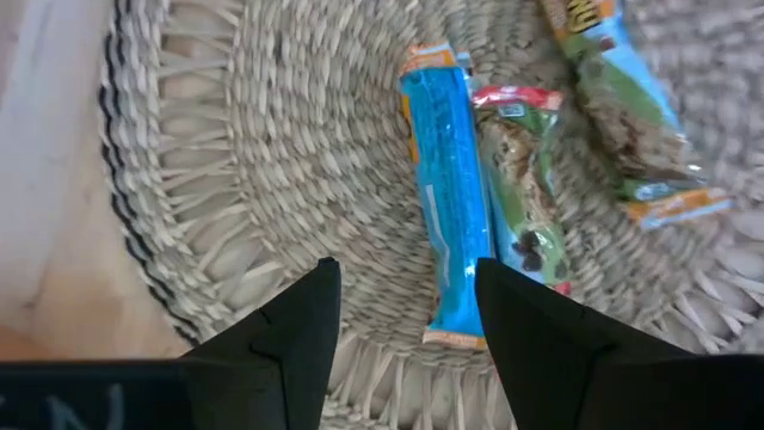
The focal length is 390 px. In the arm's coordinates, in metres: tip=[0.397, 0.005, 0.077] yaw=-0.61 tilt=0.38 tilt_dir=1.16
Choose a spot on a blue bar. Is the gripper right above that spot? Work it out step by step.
Blue bar: pixel (453, 232)
Spot straight below the gripper: (414, 252)
Gap right in the picture ≈ 0.016 m
Gap up in the picture ≈ 0.011 m
Picture right, in the arm's axes = (cos(yaw), sin(yaw)) = (cos(-0.61), sin(-0.61)) = (0.820, -0.573)
Picture up, in the arm's axes = (-sin(yaw), cos(yaw)) = (0.573, 0.820)
Move = gap right × picture right + gap up × picture up = 0.016 × (0.820, -0.573) + 0.011 × (0.573, 0.820) = (0.019, 0.000) m
Target = tip + move = (0.397, 0.005) + (0.019, 0.000) = (0.416, 0.005) m
Length of the move = √(0.019² + 0.000²) = 0.019 m
Lined up (within 0.02 m)? 0.019 < 0.02, so yes
